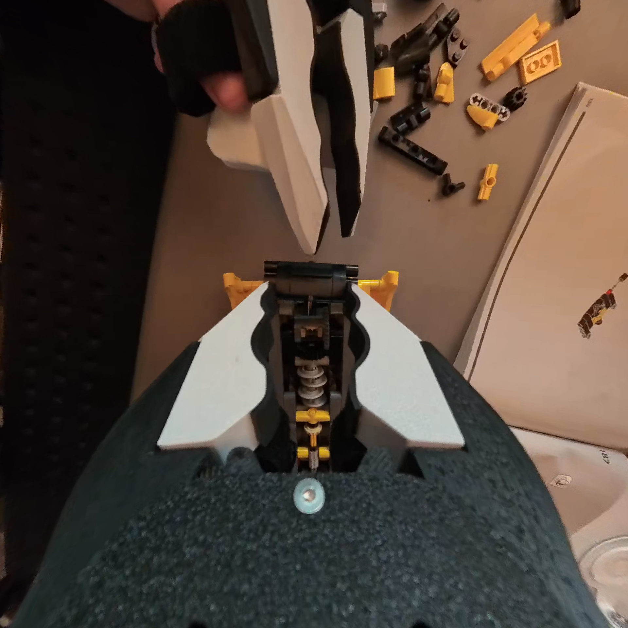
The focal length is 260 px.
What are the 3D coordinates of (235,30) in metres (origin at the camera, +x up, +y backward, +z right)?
(0.095, -0.088, -0.026)

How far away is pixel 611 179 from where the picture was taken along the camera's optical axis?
19.6 centimetres

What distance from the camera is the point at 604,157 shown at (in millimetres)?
191

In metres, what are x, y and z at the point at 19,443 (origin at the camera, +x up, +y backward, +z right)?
(-0.119, -0.242, -0.270)

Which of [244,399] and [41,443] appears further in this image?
[41,443]

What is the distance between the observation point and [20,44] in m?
0.160

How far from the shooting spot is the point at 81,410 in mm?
233

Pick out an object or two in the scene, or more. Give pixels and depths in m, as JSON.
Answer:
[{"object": "yellow plate", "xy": [542, 61], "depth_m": 0.178}, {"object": "yellow connector", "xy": [488, 180], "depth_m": 0.198}]

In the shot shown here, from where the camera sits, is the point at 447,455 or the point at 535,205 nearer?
the point at 447,455

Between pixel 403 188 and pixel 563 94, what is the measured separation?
0.404 ft

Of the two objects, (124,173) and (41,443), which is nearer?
(124,173)

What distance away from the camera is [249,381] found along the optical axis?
78mm

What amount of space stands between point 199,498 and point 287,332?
11.7cm

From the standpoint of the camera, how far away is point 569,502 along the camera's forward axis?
26.2 centimetres

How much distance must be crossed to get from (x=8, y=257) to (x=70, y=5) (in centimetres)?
16.8

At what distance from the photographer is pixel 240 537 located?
0.044 m

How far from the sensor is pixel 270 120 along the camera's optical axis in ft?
0.325

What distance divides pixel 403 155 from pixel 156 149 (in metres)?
0.178
